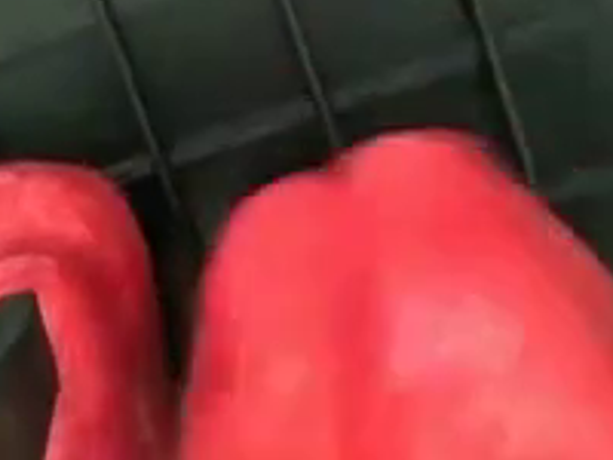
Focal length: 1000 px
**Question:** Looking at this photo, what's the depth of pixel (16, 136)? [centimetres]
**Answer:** 16.7 cm.

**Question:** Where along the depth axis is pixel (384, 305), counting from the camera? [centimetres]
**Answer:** 10.1 cm.

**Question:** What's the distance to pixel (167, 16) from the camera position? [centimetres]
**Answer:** 16.1 cm.

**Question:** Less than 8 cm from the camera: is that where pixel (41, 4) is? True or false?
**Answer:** False.

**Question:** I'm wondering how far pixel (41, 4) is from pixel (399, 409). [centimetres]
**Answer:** 9.8 cm.

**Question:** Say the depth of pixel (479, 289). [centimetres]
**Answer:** 9.9 cm.

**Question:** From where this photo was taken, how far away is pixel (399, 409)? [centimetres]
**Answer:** 9.9 cm.

